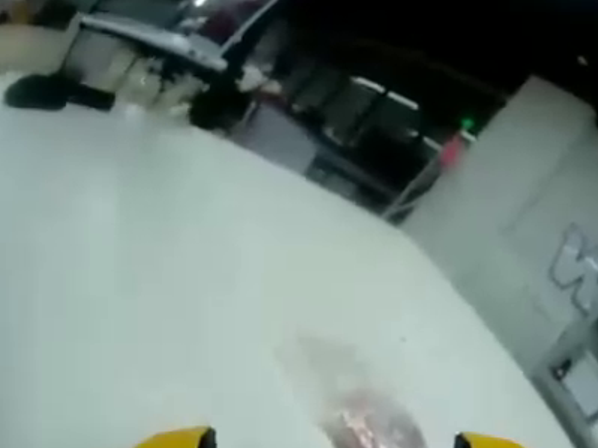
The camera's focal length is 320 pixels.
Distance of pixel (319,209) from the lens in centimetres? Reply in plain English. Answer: 62.7 centimetres.
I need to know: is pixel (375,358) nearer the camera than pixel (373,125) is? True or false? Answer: true
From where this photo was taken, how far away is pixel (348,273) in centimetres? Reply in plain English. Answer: Pixel (348,273) sits about 43.7 centimetres away.
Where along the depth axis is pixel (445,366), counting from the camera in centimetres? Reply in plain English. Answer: Somewhere near 37.9 centimetres.
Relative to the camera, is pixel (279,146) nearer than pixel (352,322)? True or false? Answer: false
